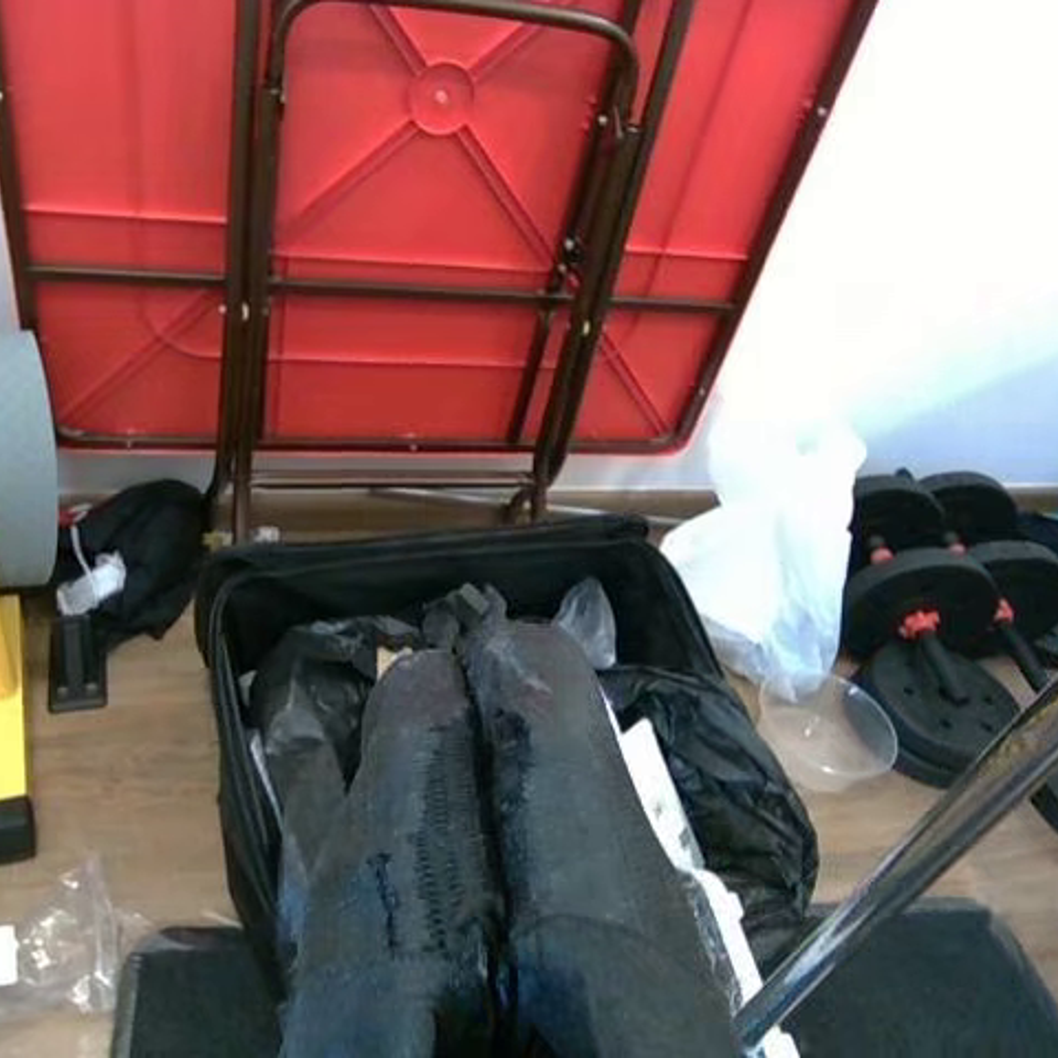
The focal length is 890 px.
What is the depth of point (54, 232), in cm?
89.7
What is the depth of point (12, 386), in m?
0.861
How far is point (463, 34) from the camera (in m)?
0.861
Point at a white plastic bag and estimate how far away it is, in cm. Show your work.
Pixel: (761, 560)
Endpoints: (739, 672), (774, 423)
Size in pixels = sqrt((774 - 739)^2 + (672 - 423)^2) = 251 px
Actual size ≈ 34.1 cm
Depth = focal length * actual size / size in pixels = 890 * 34.1 / 251 = 120.9 cm
